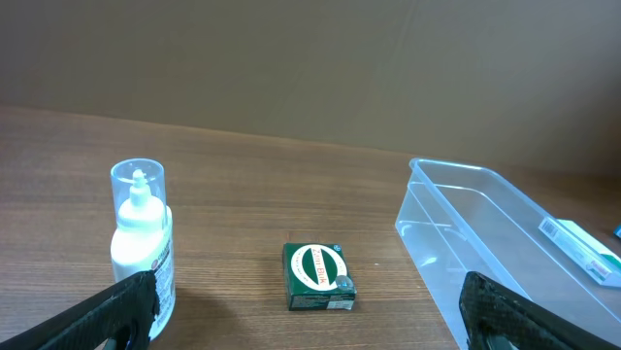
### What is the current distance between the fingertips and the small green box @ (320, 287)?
0.205 m

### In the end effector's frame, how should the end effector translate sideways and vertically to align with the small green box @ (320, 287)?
Right: 0.008 m, then down: 0.146 m

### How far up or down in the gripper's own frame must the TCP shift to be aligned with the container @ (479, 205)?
Down: 0.156 m

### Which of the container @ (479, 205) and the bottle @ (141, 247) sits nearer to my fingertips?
The bottle

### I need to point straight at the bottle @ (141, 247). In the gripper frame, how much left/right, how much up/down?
Left: 0.106 m, then down: 0.053 m

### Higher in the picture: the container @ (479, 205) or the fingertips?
The container @ (479, 205)

